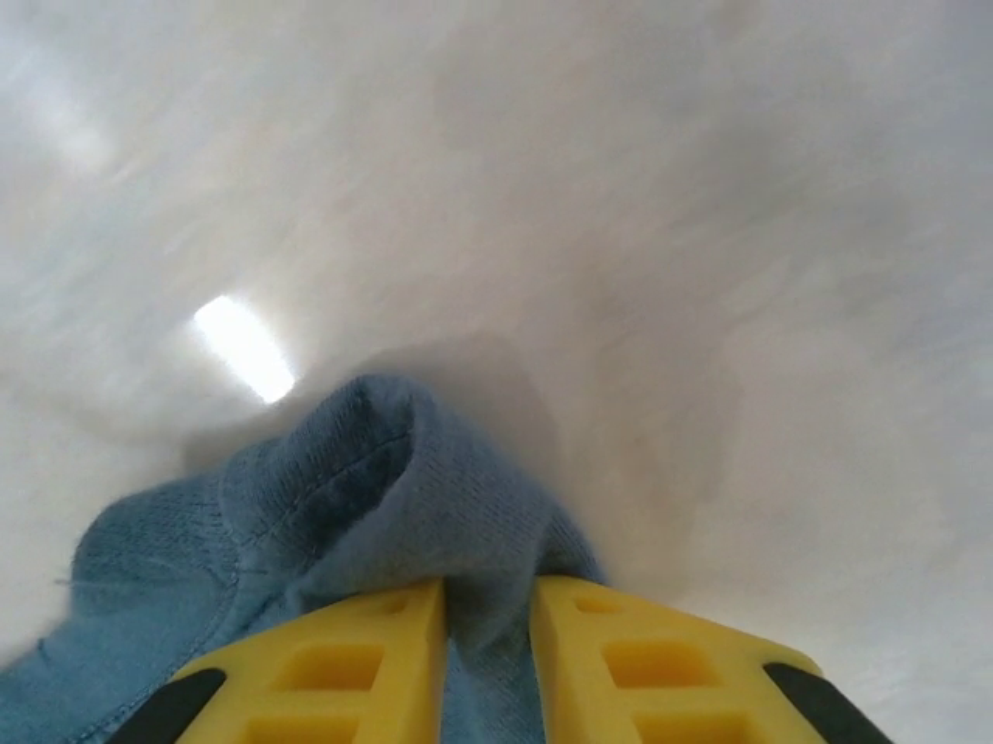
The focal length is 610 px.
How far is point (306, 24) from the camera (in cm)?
6.5
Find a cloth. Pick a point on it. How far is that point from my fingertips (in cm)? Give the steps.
Where the fingertips would meet: pixel (492, 604), depth ≈ 9.3 cm
Cloth: pixel (384, 495), depth ≈ 8.2 cm
Ahead = object depth - fingertip depth = 8.2 - 9.3 = -1.1 cm
Right of the fingertips ≈ -1.5 cm
Down from the fingertips ≈ -1.9 cm
Straight-line distance = sqrt(ahead^2 + right^2 + down^2) = sqrt((-1.1)^2 + (-1.5)^2 + (-1.9)^2) = 2.7 cm
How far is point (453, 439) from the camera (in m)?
0.077
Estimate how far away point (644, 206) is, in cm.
6.9
